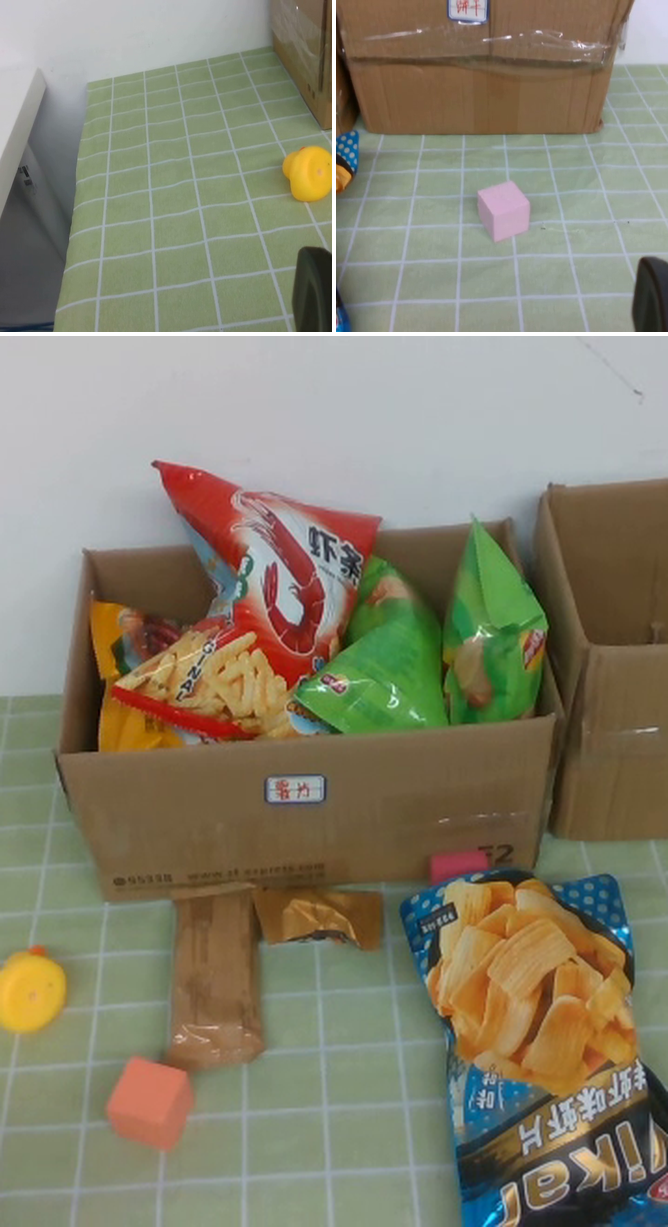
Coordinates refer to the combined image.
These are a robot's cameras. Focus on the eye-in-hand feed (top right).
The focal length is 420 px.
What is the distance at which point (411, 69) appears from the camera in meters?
0.45

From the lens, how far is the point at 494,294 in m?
0.34

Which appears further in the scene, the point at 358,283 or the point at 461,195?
the point at 461,195

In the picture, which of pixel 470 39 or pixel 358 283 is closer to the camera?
pixel 358 283

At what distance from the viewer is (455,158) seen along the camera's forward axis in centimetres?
47.7

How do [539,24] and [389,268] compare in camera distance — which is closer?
[389,268]

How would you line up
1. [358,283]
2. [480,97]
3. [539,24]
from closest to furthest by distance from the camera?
[358,283]
[539,24]
[480,97]

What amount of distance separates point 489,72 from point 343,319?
0.917 ft

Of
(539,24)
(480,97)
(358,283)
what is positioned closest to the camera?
(358,283)

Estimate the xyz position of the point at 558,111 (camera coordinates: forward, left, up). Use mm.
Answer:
(494, -67, 65)

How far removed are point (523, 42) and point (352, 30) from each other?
16.8cm

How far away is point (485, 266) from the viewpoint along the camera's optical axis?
36.2 cm

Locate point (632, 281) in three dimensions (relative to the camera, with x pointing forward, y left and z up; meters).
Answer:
(0.354, -0.110, -0.098)

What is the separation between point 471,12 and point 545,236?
222 millimetres

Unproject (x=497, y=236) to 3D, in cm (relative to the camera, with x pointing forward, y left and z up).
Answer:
(37.8, 0.5, -6.4)

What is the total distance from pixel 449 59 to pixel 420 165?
119 millimetres

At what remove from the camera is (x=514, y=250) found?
14.78 inches

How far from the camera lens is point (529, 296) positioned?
13.38 inches

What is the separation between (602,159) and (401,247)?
24.4cm

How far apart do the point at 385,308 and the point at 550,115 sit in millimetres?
283

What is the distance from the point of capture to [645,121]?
1.802 ft

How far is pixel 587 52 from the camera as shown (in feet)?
1.43

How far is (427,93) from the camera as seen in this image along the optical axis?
469 millimetres
